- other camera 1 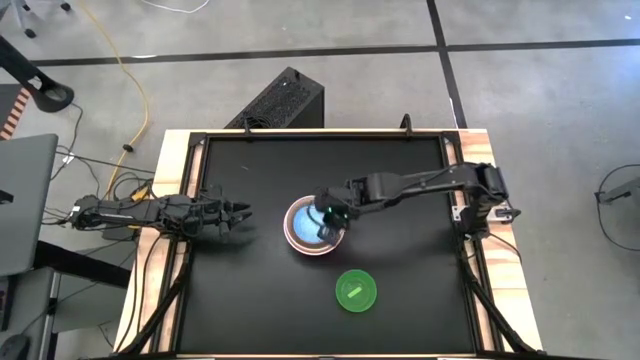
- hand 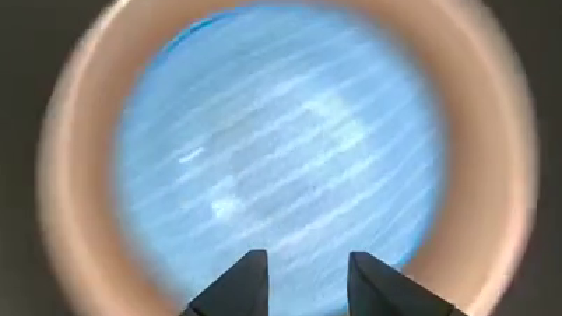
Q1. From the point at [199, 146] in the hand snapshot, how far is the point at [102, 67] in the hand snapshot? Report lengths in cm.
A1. ~5.6 cm

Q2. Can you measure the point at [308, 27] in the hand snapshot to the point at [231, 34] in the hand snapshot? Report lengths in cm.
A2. ~3.6 cm

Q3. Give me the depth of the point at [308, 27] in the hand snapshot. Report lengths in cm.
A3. ~22.0 cm

